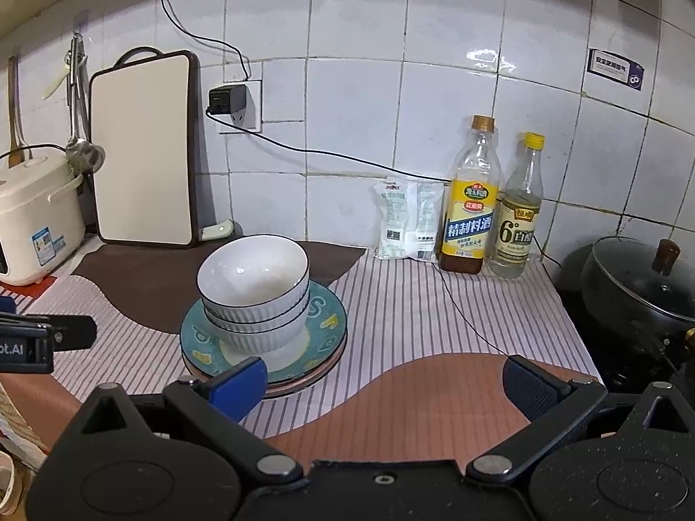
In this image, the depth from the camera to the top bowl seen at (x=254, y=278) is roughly 39.6 cm.
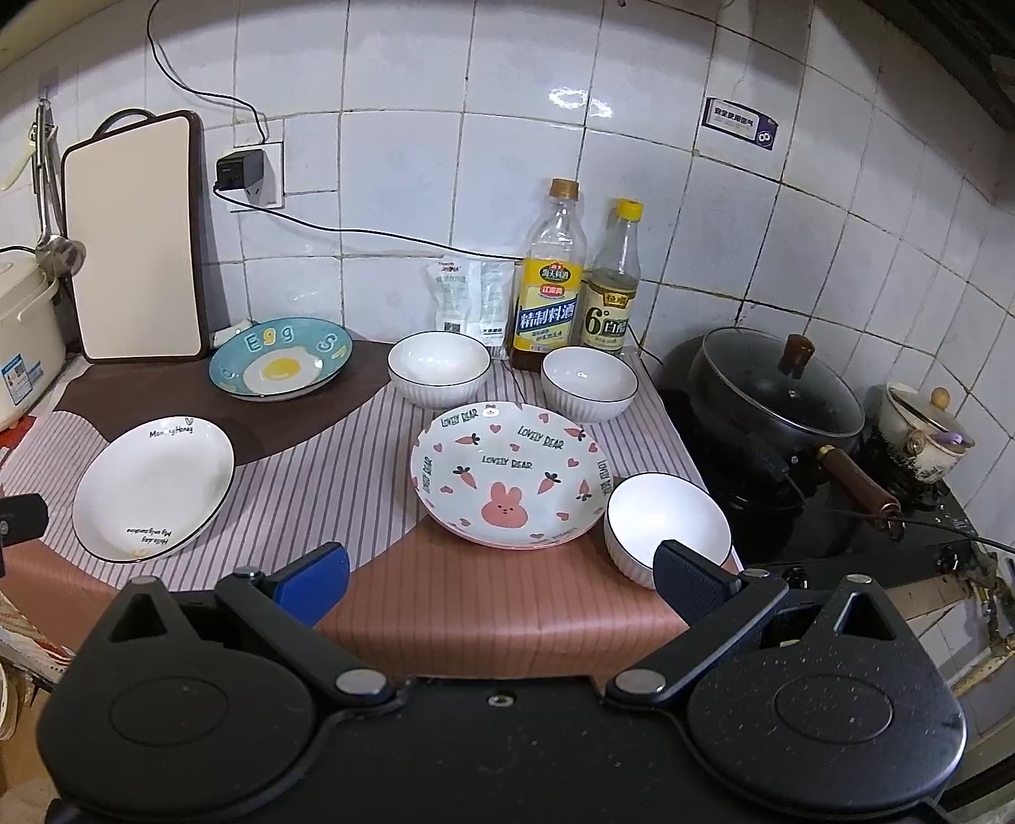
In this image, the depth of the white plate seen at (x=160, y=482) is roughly 42.0 cm.
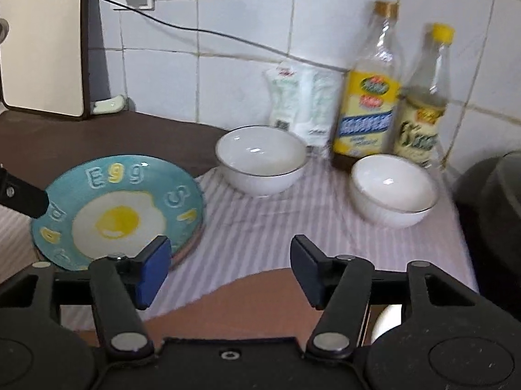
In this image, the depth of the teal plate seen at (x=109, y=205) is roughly 40.2 cm.
